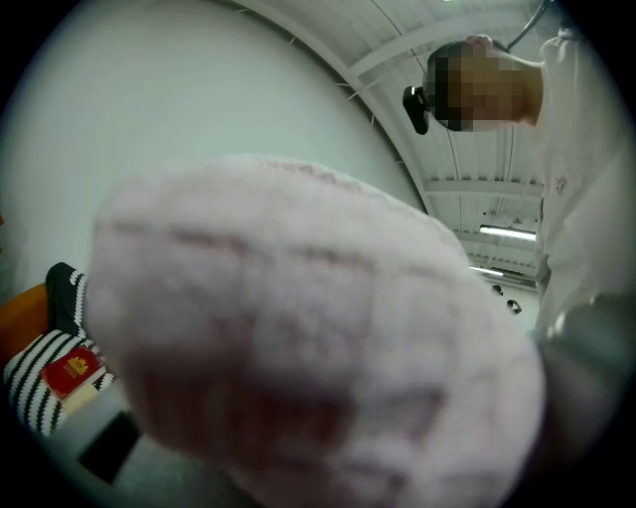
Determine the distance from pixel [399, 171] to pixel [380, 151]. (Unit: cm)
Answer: About 55.8 cm
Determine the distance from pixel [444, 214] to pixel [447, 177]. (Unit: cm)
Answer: About 116.3 cm
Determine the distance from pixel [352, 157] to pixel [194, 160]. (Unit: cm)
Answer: About 119.3 cm
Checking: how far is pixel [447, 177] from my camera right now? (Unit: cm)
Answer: About 165.7 cm
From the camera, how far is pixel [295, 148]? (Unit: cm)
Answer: About 87.6 cm
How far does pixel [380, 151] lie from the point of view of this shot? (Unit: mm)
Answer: About 1449 mm
